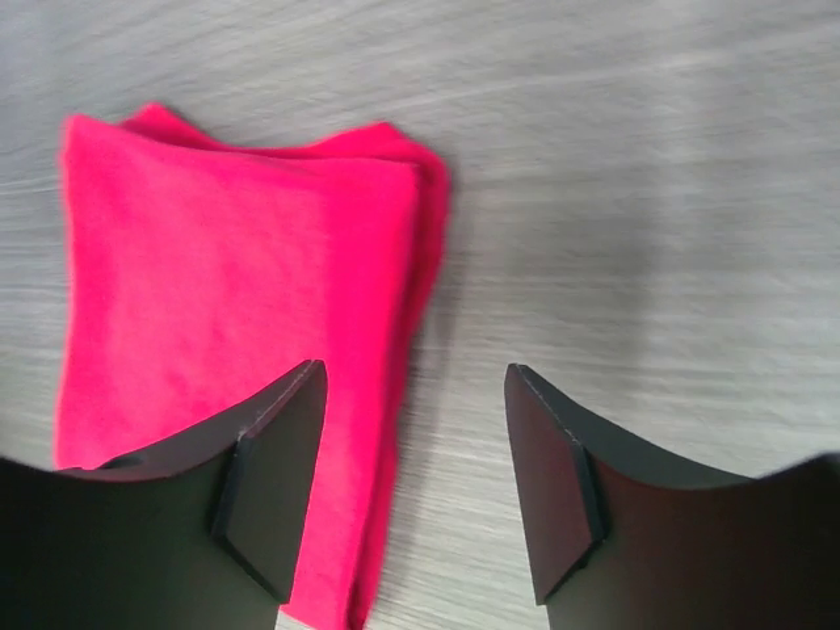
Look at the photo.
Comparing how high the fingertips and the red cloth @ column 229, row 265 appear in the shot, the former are lower.
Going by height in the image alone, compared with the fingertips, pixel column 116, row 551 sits lower.
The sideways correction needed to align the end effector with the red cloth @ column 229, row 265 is 8.2 centimetres left.
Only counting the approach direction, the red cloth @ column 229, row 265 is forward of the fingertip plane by 7.7 centimetres.
